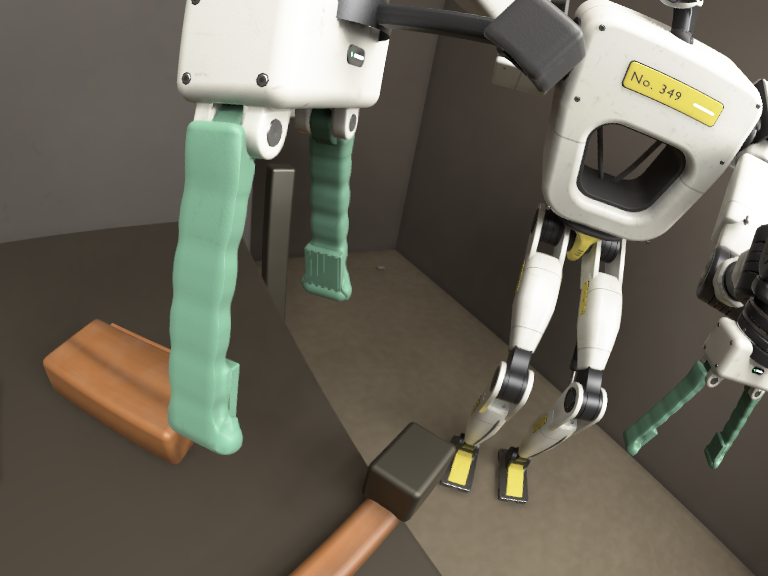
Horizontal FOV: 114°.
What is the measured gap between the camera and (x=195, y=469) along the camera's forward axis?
30.5cm

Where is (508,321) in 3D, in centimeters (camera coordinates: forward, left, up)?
(191.5, -64.2, -17.3)

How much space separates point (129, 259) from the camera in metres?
0.602

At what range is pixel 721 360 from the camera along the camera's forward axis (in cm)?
25.4

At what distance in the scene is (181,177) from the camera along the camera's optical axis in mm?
836

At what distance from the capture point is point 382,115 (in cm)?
217.4

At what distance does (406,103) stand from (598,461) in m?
2.188

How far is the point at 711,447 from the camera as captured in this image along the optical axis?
1.052ft

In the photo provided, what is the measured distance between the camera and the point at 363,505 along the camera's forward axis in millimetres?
290

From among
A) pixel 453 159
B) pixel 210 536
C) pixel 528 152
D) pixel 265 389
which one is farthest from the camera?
pixel 453 159

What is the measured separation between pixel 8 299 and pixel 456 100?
2.197m

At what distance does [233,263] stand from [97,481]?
0.318 m

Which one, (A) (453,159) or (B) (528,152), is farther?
(A) (453,159)

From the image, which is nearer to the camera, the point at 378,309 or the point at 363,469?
the point at 363,469

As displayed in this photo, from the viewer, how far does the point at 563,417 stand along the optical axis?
0.872 m

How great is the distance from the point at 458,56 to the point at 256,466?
2.276 m

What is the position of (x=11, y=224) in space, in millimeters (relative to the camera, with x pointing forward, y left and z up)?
(628, 922, 157)

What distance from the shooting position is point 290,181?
3.798ft

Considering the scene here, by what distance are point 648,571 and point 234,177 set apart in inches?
61.14

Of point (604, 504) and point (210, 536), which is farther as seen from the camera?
point (604, 504)

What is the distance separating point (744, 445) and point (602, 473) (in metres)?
0.593

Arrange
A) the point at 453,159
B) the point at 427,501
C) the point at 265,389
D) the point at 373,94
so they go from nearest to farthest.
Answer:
the point at 373,94 → the point at 265,389 → the point at 427,501 → the point at 453,159

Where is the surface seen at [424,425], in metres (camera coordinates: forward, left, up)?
(1.375, -0.151, -0.514)
